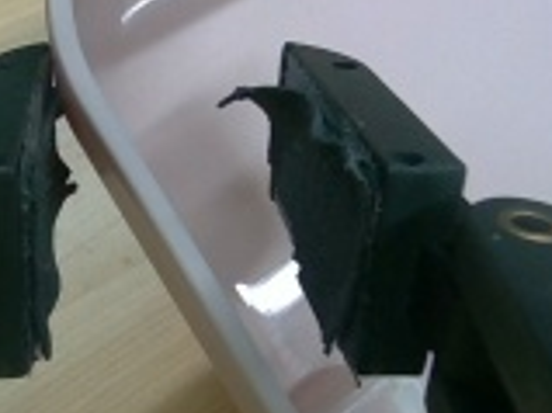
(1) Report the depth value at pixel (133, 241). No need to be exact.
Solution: 9 in
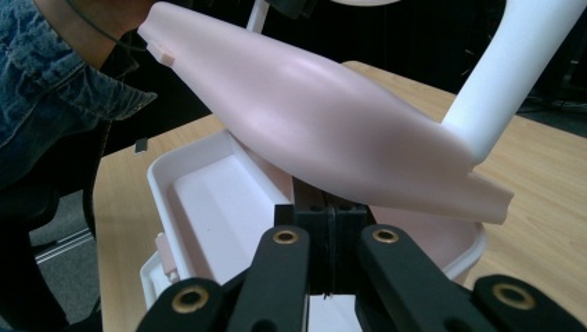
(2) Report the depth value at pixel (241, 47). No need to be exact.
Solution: 3 in
